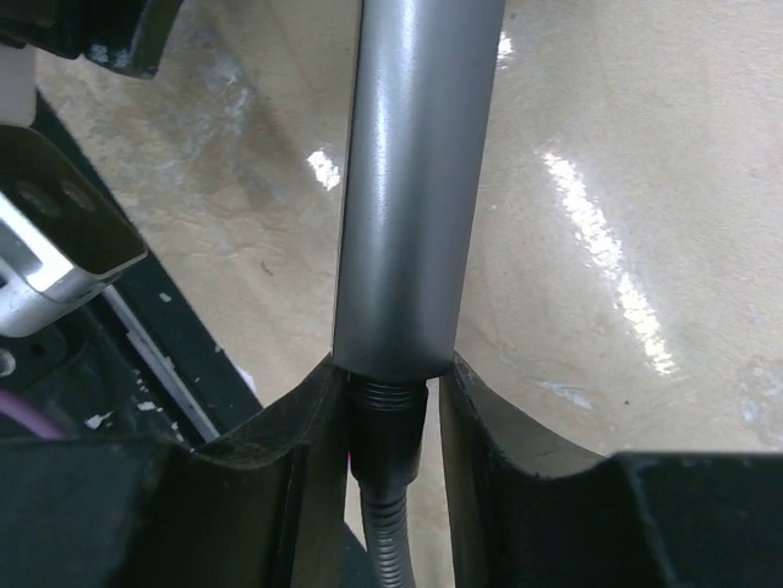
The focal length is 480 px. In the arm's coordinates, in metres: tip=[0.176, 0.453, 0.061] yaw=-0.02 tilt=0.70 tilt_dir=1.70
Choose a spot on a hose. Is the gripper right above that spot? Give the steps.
Hose: pixel (384, 517)
Where the gripper would land: (396, 359)
Offset right in the picture: about 0.000 m
Offset up in the picture: about -0.036 m
Picture right, in the arm's axes = (cos(yaw), sin(yaw)) = (cos(-0.02), sin(-0.02)) = (1.000, -0.020)
Picture up, in the arm's axes = (-sin(yaw), cos(yaw)) = (0.020, 1.000)
Move = offset right * picture right + offset up * picture up = 0.000 * (1.000, -0.020) + (-0.036) * (0.020, 1.000) = (-0.001, -0.036) m
Target = tip + move = (0.176, 0.453) + (-0.001, -0.036) = (0.175, 0.417) m
Length of the move = sqrt((-0.001)^2 + (-0.036)^2) = 0.036 m
Lined up (within 0.02 m)? 0.036 >= 0.02, so no
